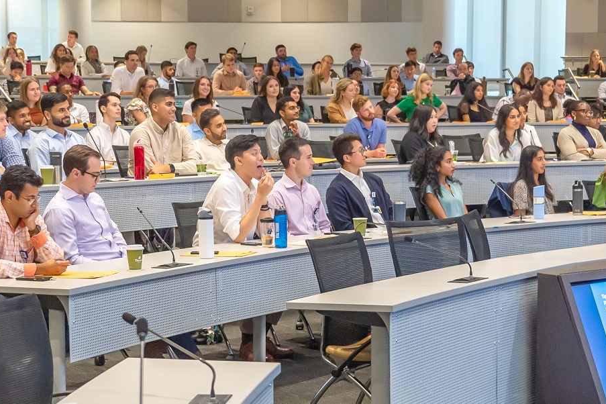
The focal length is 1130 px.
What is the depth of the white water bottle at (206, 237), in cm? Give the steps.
Opposite edges: (204, 207), (206, 259)
Real size ≈ 22.4 cm
Apparent size = √((206 - 204)² + (259 - 207)²) = 52 px
Depth = focal length · real size / apparent size = 1130 · 22.4 / 52 = 486.8 cm
